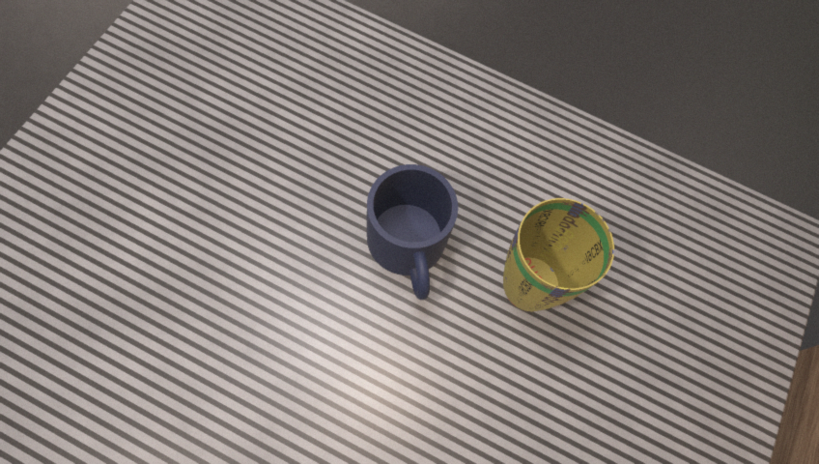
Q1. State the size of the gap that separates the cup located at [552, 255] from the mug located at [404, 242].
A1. 47 mm

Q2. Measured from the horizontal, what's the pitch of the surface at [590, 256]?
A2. 85 degrees

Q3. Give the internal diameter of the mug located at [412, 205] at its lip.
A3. 64 mm

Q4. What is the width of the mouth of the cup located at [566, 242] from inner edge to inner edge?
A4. 71 mm

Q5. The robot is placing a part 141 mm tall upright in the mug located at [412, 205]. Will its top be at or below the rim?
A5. no

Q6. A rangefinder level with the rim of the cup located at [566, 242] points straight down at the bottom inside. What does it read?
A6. 103 mm

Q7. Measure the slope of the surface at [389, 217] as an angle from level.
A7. 1 degree

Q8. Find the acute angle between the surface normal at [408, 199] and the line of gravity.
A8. 89 degrees

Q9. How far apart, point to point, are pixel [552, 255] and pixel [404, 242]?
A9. 146 mm

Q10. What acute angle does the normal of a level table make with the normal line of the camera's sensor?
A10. 22 degrees

